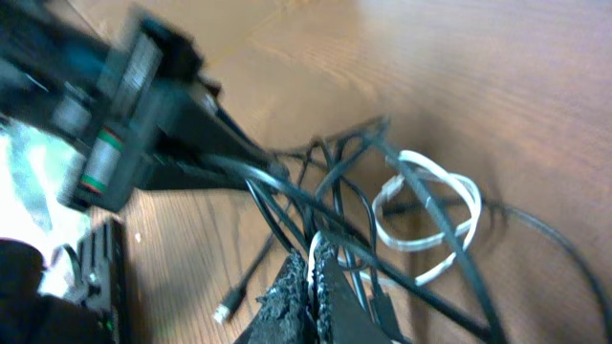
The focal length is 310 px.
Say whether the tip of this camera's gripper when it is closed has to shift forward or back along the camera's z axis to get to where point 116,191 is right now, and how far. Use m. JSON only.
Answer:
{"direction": "forward", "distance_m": 0.050}

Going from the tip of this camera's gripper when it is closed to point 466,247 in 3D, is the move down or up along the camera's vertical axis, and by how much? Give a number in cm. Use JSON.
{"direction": "down", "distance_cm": 2.1}

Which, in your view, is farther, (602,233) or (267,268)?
(267,268)

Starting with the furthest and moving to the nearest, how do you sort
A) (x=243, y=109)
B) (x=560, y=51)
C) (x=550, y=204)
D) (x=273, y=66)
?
(x=273, y=66) > (x=243, y=109) > (x=560, y=51) > (x=550, y=204)

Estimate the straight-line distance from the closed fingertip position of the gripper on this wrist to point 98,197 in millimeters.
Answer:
110

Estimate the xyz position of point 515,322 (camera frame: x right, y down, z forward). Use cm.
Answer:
(13.0, 9.3, 18.8)

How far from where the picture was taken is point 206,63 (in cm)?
75.2

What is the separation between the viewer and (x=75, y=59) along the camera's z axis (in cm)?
13.6

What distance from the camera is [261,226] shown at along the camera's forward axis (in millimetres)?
337

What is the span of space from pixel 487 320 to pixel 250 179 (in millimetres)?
171

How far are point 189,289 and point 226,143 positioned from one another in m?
0.232

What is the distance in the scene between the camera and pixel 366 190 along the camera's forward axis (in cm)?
30.3

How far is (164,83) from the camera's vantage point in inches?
5.67

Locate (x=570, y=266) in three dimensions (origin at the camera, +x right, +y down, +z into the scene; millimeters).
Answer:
(168, 60, 194)

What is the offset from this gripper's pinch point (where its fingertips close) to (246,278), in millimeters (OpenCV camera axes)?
(-55, 70, 206)

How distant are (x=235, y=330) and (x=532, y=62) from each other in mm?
387

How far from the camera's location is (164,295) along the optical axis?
0.336m

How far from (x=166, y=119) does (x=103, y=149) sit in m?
0.032

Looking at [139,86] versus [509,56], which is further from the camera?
[509,56]

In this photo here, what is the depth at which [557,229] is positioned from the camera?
0.210 meters

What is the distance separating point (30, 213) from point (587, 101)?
103.1 centimetres

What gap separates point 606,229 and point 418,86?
0.228m

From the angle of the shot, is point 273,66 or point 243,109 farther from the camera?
point 273,66

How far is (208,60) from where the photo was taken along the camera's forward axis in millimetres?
749

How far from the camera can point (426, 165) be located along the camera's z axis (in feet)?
0.945

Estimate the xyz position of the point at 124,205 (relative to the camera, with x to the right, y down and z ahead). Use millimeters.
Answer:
(-86, 17, 148)

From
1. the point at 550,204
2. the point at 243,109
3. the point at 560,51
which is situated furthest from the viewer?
the point at 243,109
